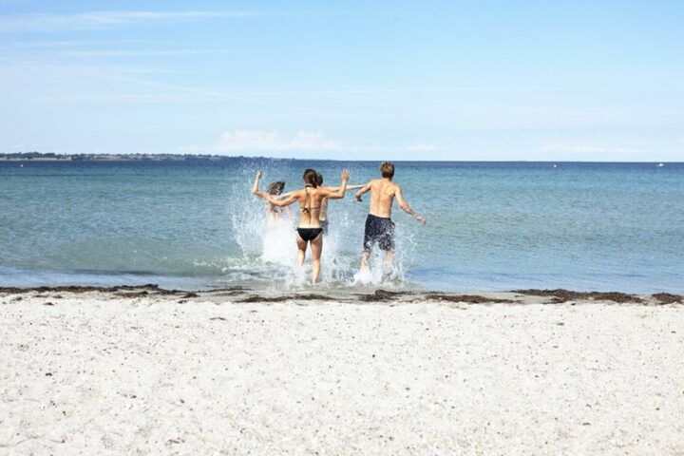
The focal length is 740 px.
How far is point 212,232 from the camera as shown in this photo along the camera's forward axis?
66.5 ft

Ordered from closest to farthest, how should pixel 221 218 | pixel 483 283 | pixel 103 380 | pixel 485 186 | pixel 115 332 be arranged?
pixel 103 380
pixel 115 332
pixel 483 283
pixel 221 218
pixel 485 186

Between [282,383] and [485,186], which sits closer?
[282,383]

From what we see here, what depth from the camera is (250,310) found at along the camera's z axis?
8.93 m

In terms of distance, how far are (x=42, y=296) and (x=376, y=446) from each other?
682 centimetres

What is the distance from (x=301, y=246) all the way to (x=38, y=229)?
1152 centimetres

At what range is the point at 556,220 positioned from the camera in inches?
984

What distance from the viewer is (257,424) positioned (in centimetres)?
517

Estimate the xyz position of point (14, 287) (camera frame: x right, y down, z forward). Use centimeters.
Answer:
(-505, 92, 1148)

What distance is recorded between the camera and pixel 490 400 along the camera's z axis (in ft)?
18.7

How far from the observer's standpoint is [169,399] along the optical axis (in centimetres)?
557

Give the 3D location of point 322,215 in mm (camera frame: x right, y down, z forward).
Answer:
(-328, -216, 12531)

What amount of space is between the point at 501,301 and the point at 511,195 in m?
32.9

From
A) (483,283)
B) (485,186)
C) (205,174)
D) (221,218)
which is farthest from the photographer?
(205,174)

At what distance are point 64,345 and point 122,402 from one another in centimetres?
171

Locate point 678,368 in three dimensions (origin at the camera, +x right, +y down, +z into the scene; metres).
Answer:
(3.02, 1.25, 6.66)

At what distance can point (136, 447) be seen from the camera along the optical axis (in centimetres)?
473

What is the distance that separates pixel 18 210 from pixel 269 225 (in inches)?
619

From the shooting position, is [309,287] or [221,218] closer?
[309,287]

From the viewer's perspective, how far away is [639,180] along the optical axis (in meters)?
68.9

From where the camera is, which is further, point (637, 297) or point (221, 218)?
point (221, 218)

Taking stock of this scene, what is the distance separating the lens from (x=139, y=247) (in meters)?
16.9

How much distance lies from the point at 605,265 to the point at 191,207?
61.2 feet
